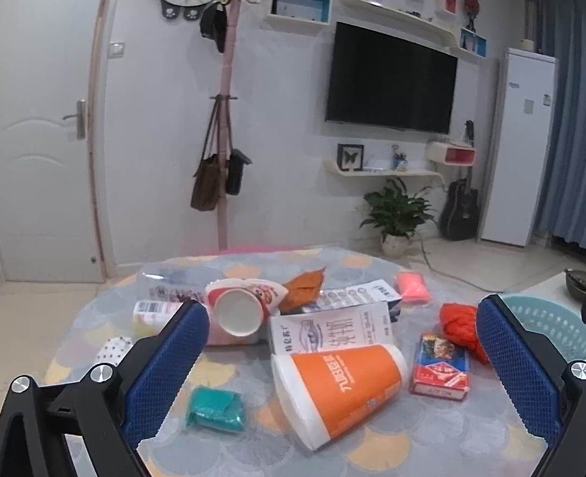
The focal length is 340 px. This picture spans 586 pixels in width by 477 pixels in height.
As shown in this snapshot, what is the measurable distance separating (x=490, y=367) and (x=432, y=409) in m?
0.10

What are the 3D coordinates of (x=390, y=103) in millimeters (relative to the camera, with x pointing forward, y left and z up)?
(1980, -619, 871)

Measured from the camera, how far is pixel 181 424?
0.26 meters

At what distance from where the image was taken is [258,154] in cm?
186.5

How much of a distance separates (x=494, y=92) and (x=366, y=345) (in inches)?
117.66

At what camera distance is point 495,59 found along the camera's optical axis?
2244 millimetres

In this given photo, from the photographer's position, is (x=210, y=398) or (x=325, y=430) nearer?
(x=325, y=430)

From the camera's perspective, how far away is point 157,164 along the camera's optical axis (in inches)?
66.17

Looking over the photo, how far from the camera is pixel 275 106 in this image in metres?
1.79

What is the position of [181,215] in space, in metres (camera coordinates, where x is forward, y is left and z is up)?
(1.831, 0.636, 0.119)

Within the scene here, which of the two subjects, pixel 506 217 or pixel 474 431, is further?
pixel 506 217

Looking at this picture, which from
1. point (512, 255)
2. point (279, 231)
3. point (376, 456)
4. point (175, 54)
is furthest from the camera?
point (512, 255)

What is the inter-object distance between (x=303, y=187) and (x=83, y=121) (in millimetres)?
1354

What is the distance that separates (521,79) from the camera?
1974 millimetres

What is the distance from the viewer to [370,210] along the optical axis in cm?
227.8

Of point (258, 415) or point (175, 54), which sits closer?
point (258, 415)

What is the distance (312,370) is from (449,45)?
2.60 meters

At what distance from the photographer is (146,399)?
73mm

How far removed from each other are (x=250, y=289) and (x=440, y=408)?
225mm

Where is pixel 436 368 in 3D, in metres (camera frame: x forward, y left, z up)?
(0.311, -0.145, -0.140)

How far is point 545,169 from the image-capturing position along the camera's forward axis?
7.404 ft

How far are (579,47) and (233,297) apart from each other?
3320 millimetres

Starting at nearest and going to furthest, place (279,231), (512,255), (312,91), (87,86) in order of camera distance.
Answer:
1. (87,86)
2. (312,91)
3. (279,231)
4. (512,255)
